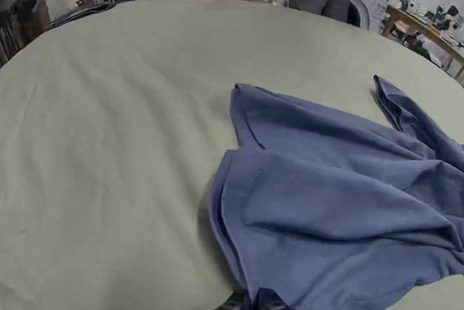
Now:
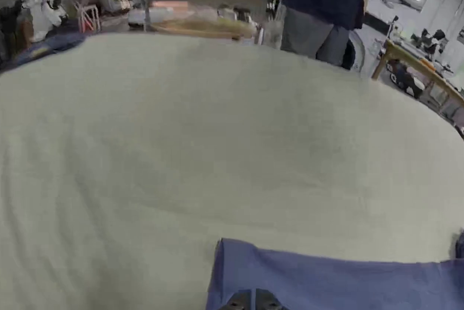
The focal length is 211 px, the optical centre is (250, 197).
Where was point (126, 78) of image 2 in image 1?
[171, 12]
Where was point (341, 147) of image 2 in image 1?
[323, 41]
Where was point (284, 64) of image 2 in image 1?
[284, 9]
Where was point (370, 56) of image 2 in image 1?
[374, 20]
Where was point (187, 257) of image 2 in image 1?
[214, 57]
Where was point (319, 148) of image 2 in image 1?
[305, 38]
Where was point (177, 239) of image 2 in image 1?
[209, 53]
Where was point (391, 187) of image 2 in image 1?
[366, 65]
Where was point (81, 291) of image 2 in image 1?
[144, 69]
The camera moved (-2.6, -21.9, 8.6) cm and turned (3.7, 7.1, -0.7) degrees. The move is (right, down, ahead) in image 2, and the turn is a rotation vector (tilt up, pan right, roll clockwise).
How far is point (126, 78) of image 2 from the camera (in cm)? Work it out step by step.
Same point in image 1: (171, 12)
Lens distortion: too large to triangulate
Estimated depth ≈ 25.1 cm
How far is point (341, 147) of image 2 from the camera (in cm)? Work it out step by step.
Same point in image 1: (323, 41)
Lens distortion: too large to triangulate
Estimated depth ≈ 28.8 cm
